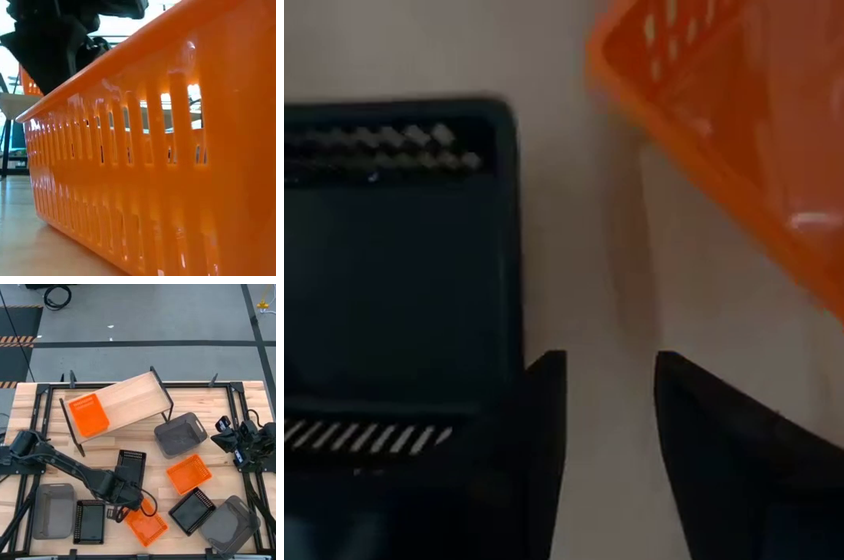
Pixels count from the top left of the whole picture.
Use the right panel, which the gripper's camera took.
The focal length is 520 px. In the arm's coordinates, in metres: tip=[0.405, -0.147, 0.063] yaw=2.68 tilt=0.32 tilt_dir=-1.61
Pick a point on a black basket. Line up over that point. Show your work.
Black basket: pixel (300, 270)
Where the gripper would land: (630, 334)
Error right in the picture: about -0.119 m
Error up in the picture: about 0.022 m
Picture right, in the arm's axes = (cos(yaw), sin(yaw)) = (cos(2.68), sin(2.68)) = (-0.895, 0.445)
Picture up, in the arm's axes = (-sin(yaw), cos(yaw)) = (-0.445, -0.895)
Move = error right * picture right + error up * picture up = -0.119 * (-0.895, 0.445) + 0.022 * (-0.445, -0.895) = (0.097, -0.073) m
Target = tip + move = (0.405, -0.147) + (0.097, -0.073) = (0.502, -0.220) m
Distance to move = sqrt(0.097^2 + (-0.073)^2) = 0.121 m
Lined up before the move (within 0.02 m)? 0.121 >= 0.02, so no
